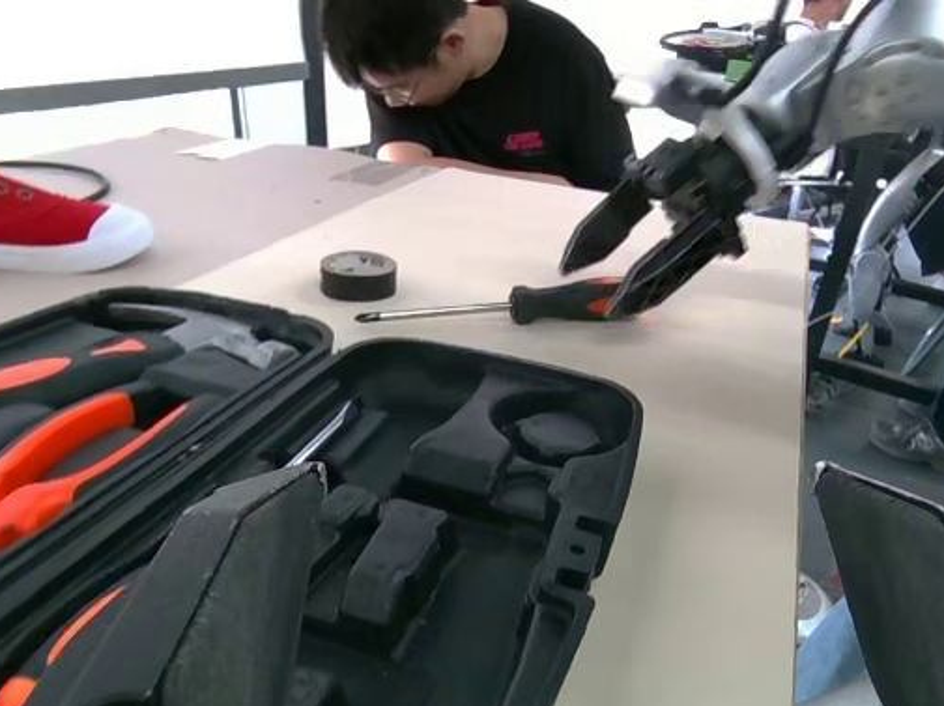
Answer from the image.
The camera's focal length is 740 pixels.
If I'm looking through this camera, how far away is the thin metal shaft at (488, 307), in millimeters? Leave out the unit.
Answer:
459
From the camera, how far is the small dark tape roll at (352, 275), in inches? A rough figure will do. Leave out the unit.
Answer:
18
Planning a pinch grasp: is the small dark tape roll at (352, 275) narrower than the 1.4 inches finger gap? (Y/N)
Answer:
N
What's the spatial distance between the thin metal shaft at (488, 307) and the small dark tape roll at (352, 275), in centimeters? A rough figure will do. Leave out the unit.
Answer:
9
